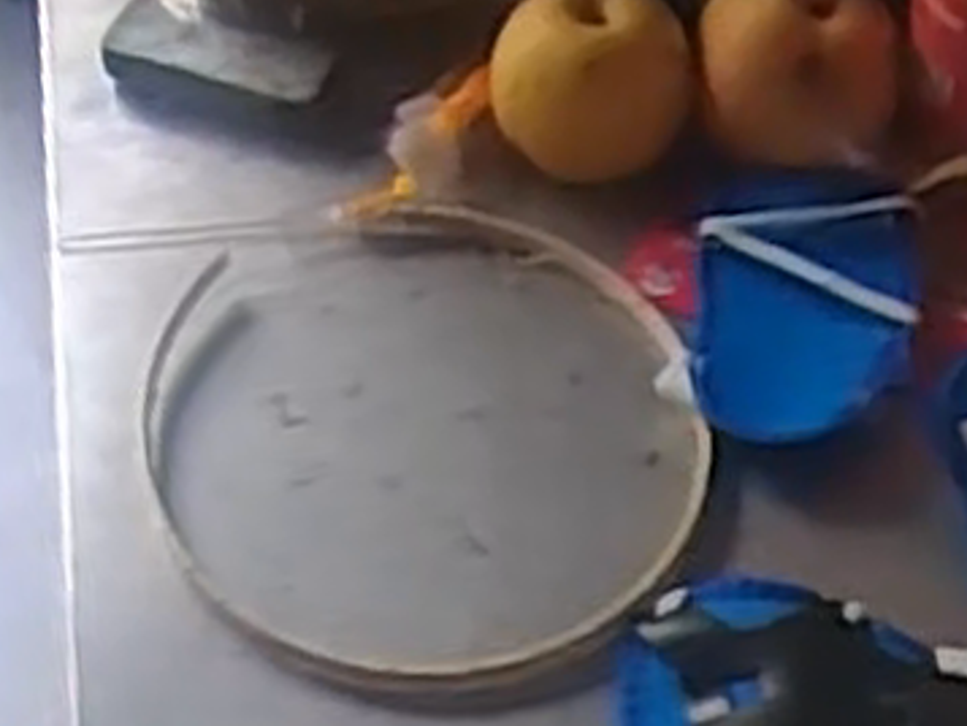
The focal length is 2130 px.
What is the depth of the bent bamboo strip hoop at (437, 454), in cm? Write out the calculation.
Endpoints: (139, 457), (716, 457)
Actual size ≈ 19.7 cm
Apparent size = 716 − 139 = 577 px
Distance = focal length × actual size ÷ apparent size = 2130 × 19.7 ÷ 577 = 72.7 cm
